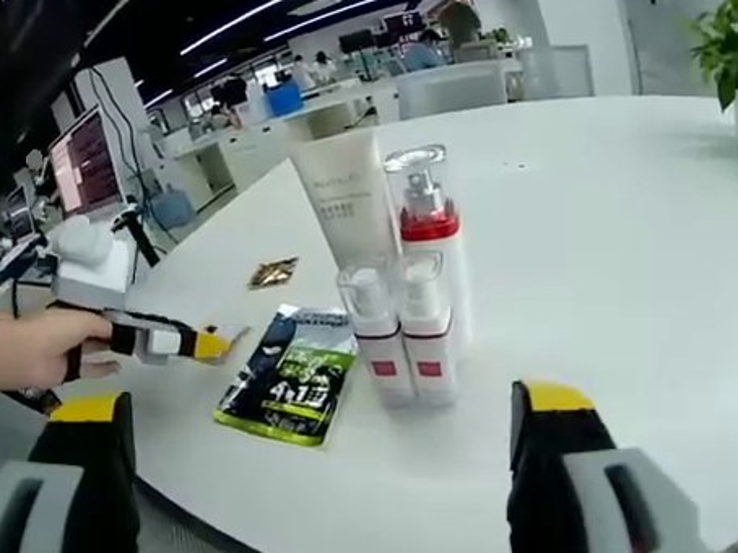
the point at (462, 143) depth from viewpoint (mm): 702
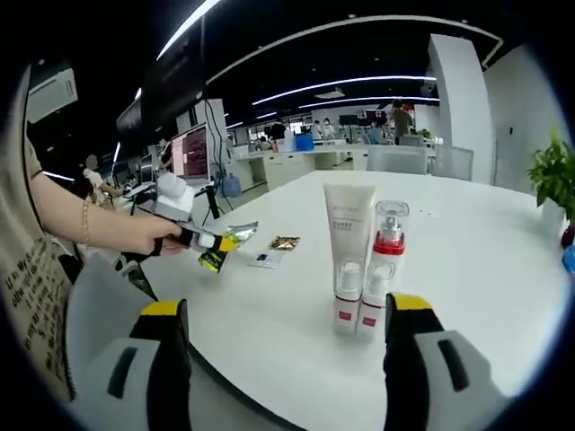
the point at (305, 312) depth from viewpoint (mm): 261
